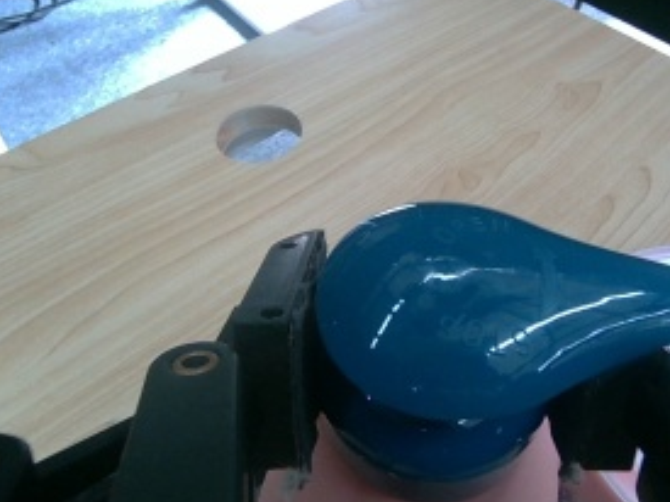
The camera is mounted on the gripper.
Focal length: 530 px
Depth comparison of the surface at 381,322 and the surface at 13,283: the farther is the surface at 13,283.
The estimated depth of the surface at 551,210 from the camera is 265 millimeters.
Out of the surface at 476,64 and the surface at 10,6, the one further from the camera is the surface at 10,6.
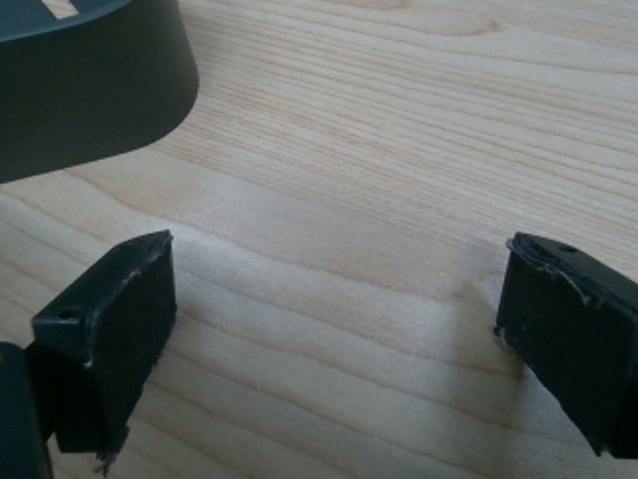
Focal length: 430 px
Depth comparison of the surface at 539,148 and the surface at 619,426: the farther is the surface at 539,148.
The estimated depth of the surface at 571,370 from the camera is 72 millimeters.
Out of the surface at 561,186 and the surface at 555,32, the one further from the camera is the surface at 555,32.
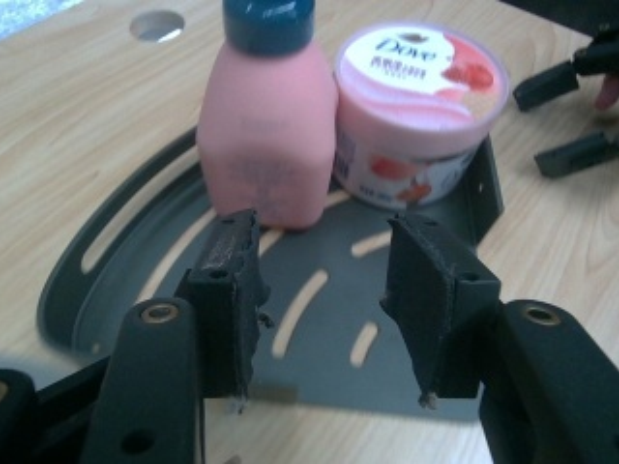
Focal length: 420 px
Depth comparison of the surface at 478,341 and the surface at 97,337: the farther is the surface at 97,337.
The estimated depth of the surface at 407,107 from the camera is 221 millimeters.
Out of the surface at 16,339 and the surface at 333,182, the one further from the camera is the surface at 333,182.
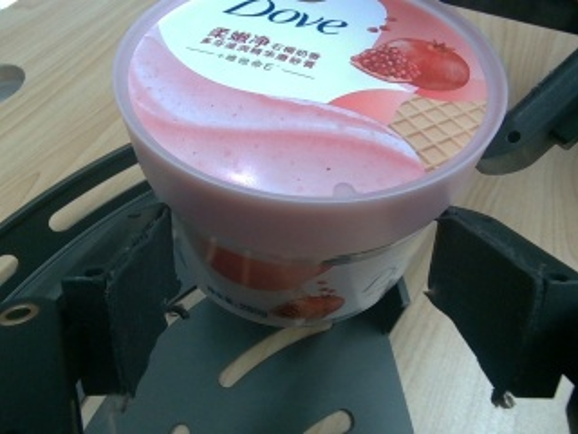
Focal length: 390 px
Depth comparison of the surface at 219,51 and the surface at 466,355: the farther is the surface at 466,355.
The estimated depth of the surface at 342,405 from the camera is 159 millimeters.
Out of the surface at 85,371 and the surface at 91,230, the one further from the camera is the surface at 91,230.
